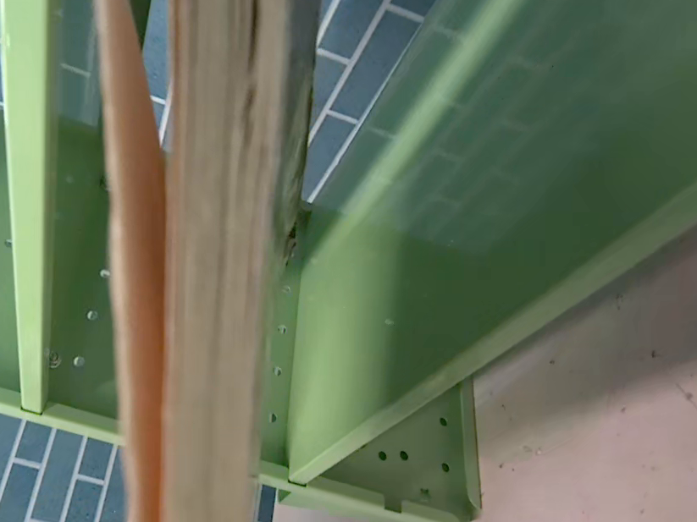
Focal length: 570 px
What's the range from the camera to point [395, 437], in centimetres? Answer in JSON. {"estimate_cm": 37.6}
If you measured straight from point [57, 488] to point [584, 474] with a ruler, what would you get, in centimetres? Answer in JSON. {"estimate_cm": 58.6}
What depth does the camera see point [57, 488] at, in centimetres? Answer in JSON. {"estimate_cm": 62.3}
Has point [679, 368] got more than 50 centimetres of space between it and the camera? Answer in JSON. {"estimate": false}
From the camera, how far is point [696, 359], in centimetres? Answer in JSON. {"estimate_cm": 28.4}
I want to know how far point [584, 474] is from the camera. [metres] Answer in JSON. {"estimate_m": 0.311}
